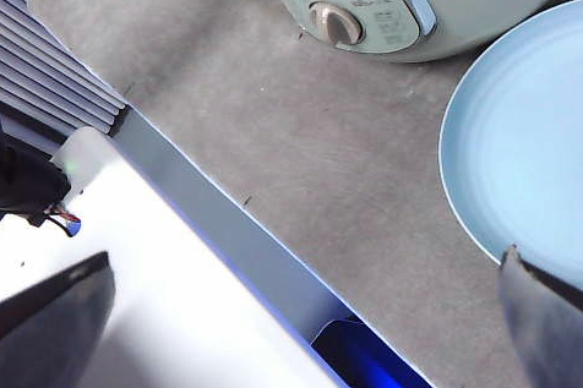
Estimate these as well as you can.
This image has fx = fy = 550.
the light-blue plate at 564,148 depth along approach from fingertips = 21 cm
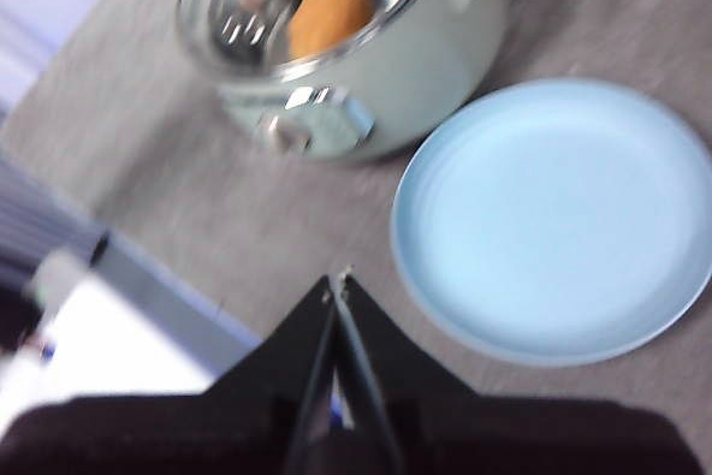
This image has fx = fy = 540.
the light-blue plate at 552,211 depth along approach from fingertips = 22 cm
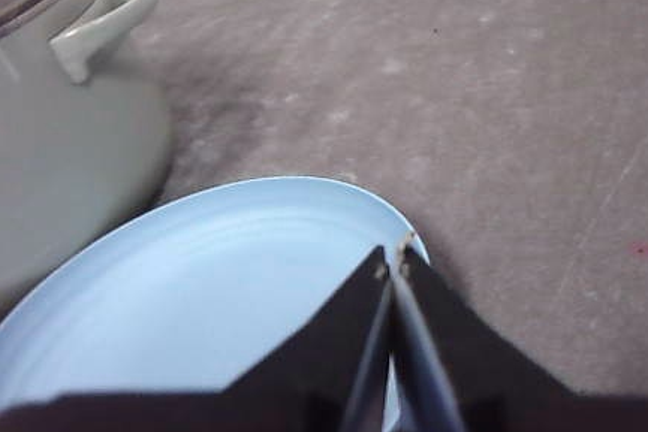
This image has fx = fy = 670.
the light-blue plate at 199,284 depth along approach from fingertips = 16 cm
